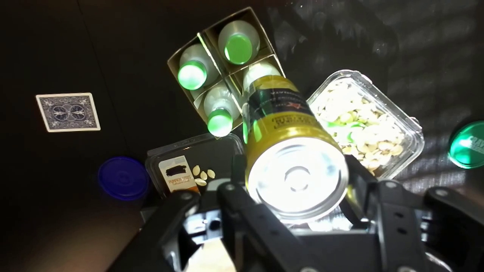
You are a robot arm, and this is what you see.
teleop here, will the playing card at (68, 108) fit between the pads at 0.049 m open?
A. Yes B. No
B
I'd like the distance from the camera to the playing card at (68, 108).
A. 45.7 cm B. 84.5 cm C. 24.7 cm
A
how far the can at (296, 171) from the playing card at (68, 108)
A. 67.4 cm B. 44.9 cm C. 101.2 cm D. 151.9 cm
B
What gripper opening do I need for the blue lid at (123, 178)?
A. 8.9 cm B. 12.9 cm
A
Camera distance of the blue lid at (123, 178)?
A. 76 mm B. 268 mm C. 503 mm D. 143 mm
C
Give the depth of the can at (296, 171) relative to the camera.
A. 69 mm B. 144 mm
B
